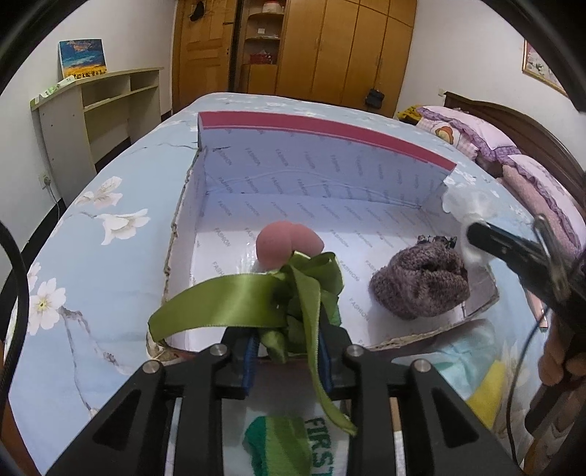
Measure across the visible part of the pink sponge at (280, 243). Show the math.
Real size ≈ 4.4 cm
Edges: (256, 252), (314, 232)
Size in pixels = √((314 − 256)² + (252 − 232)²) = 61 px
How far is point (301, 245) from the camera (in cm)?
15.0
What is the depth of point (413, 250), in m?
0.144
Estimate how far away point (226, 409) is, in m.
0.108
